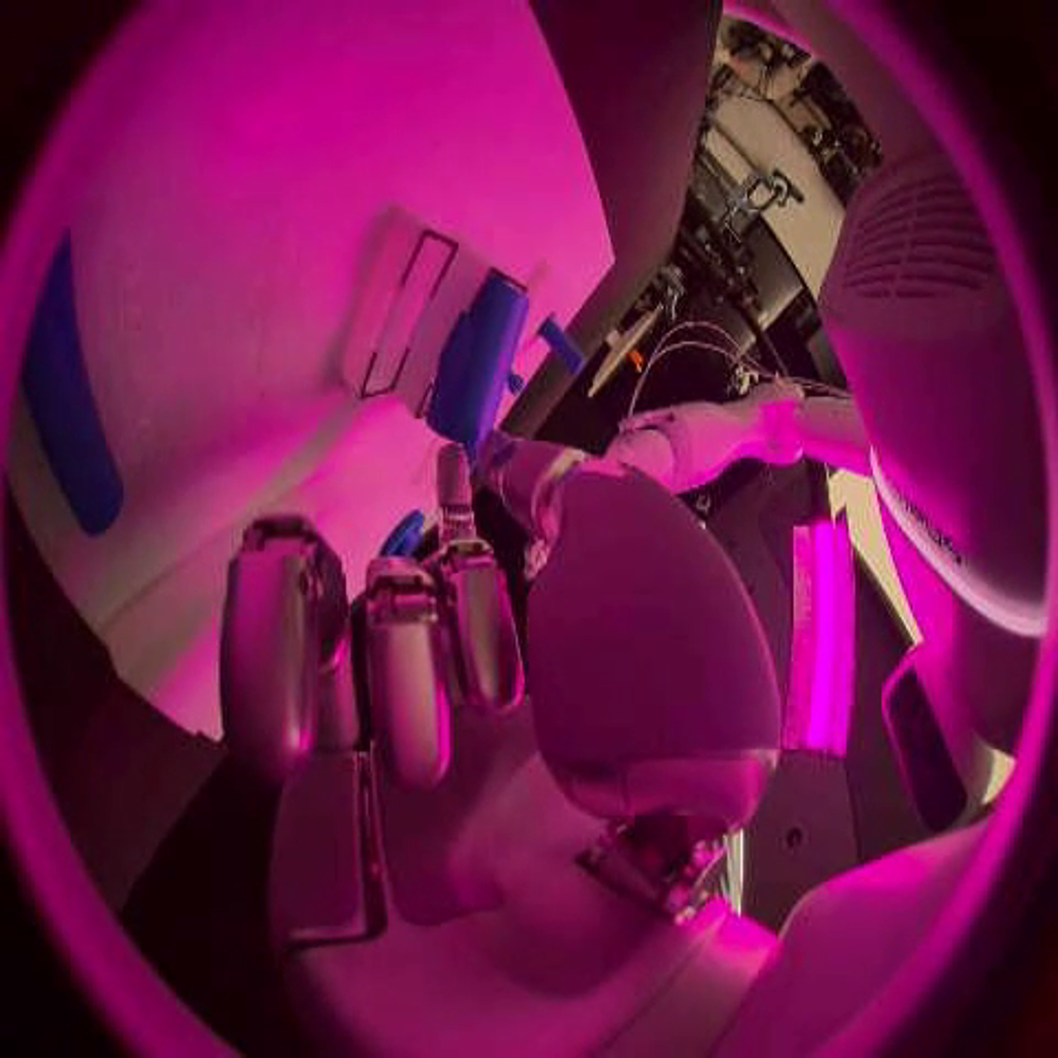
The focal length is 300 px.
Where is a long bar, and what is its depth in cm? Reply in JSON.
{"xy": [474, 360], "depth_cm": 11.5}
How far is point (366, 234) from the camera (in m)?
0.065
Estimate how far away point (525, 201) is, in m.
0.104
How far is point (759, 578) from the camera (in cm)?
206.8
